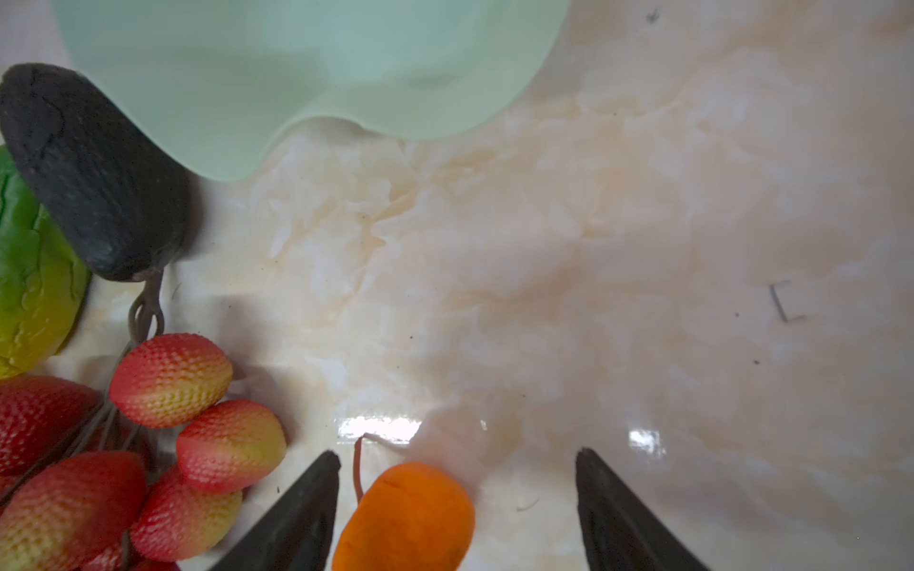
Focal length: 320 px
**Question:** Which way should I slide the picture under the crop box to centre the red strawberry at pixel (173,377), right or left?
**Answer:** right

**Question:** If the gripper pulled the cucumber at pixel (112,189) sideways toward itself, which way would the cucumber slide, left or right, from the camera's view?
**Answer:** right

**Question:** Scanning the camera image from right to left, does the red strawberry at pixel (173,377) show up earlier than the gripper?
**Answer:** no

**Question:** If this photo were flipped top-to-bottom, on which side of centre would the cucumber be: right or left?
**Answer:** left

